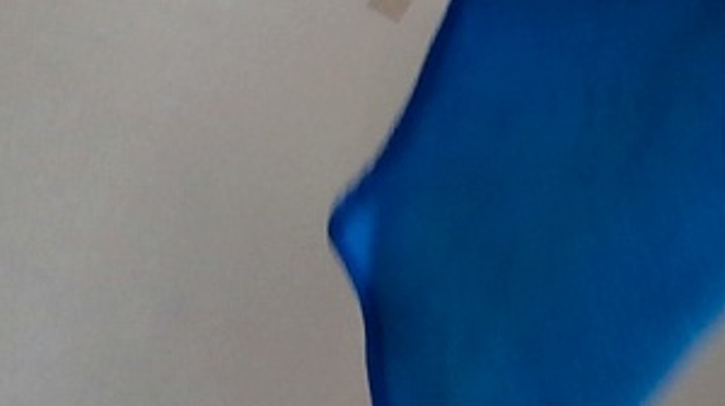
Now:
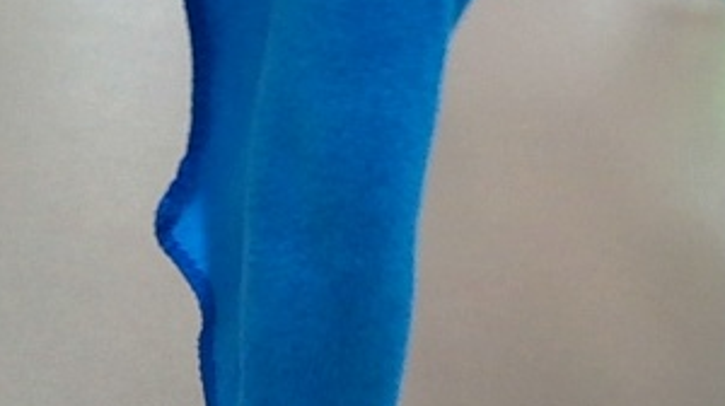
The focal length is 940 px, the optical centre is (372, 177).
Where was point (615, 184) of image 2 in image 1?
hidden
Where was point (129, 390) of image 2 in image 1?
[230, 304]
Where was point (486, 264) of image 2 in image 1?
hidden
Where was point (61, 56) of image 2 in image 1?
out of view
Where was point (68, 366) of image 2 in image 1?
[179, 266]
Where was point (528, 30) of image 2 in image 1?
out of view
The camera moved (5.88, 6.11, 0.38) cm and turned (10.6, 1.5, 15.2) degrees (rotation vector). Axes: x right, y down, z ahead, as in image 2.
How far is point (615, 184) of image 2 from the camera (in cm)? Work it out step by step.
In image 1: hidden, so can't triangulate
Depth ≈ 63.0 cm
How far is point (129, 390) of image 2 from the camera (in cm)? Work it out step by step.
In image 1: (230, 304)
Lens distortion: small
Corrected for the turn = (230, 304) rotated by (-10.6, -1.5, -15.2) degrees = (262, 525)
Parallax in y = 525 − 390 = 135 px
Pixels from centre = 525 − 177 = 348 px
Depth = (focal length × move down − pixels from centre × move ahead) / parallax = (940 × 6.11 − 348 × 0.38) / 135 = (5743.4 − 132.24) / 135 = 5611.16 / 135 = 41.6 cm
